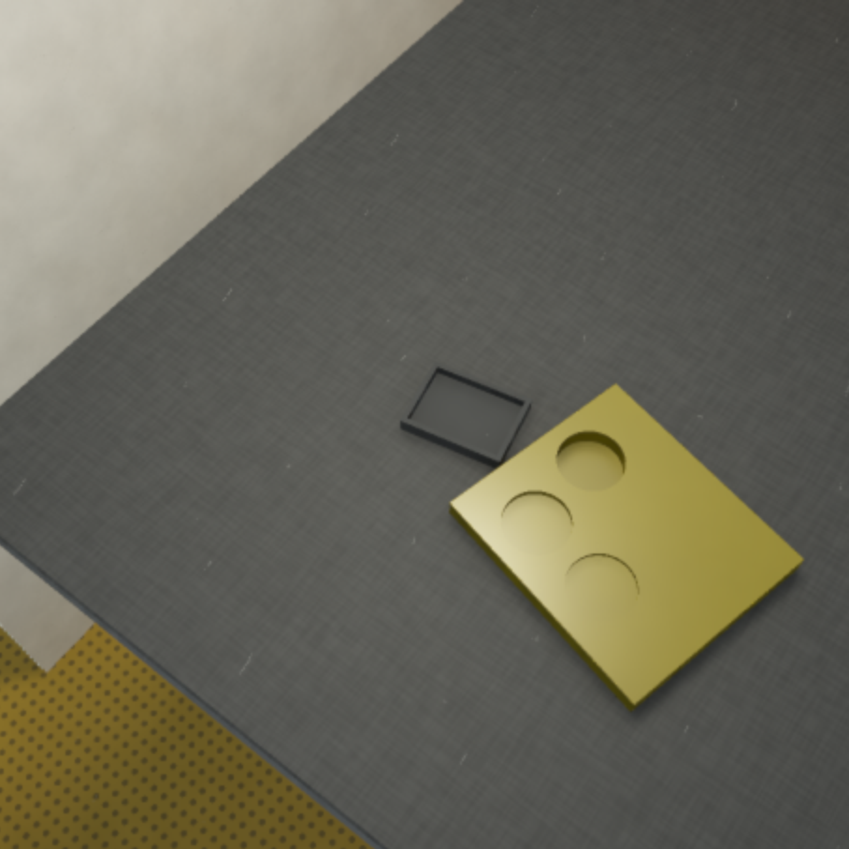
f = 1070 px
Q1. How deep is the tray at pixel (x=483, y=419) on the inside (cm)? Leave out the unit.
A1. 0.8

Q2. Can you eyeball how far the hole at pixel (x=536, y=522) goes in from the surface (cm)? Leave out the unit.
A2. 0.5

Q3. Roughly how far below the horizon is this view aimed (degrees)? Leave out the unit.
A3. 58

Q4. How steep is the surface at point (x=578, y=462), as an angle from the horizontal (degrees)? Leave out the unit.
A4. 0

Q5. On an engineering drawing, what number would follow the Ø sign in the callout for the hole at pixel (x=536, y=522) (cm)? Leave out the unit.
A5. 4.9

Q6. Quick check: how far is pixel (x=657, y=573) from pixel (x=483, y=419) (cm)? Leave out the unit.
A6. 17.0

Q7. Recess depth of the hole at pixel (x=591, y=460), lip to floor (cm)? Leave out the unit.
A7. 1.4

